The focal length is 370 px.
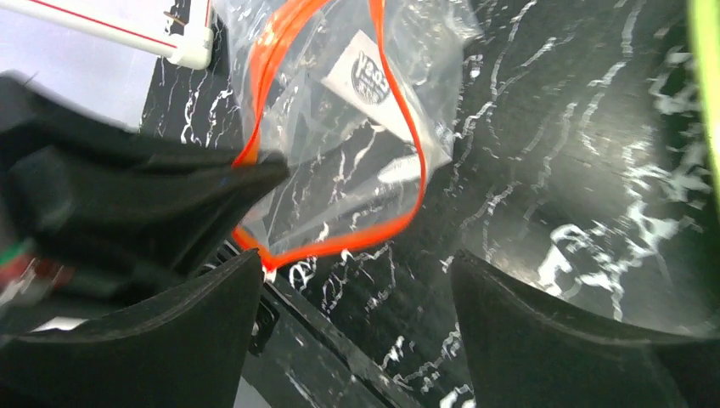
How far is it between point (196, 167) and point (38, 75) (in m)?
0.49

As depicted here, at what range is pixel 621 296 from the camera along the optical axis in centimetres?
26.0

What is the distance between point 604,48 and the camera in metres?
0.26

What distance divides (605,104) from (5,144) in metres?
0.32

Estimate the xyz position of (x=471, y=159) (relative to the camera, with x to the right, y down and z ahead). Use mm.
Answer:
(93, -41, 309)

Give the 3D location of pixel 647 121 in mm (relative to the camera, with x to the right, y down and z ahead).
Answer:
(194, -59, 246)

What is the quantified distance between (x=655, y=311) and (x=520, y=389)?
0.24 meters

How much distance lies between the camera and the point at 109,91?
1.784ft

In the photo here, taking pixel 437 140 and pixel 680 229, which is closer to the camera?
pixel 680 229

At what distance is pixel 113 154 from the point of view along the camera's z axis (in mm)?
130

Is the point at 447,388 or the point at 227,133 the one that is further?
the point at 227,133

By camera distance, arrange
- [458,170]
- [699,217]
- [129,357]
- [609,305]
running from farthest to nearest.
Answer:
[458,170]
[609,305]
[699,217]
[129,357]

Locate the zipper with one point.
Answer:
[414,127]

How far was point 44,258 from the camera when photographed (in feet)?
0.32

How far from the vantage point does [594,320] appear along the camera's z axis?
0.253 feet

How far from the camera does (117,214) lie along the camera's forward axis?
0.11 m

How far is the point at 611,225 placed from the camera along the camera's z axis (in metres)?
0.26

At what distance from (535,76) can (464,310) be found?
8.90 inches
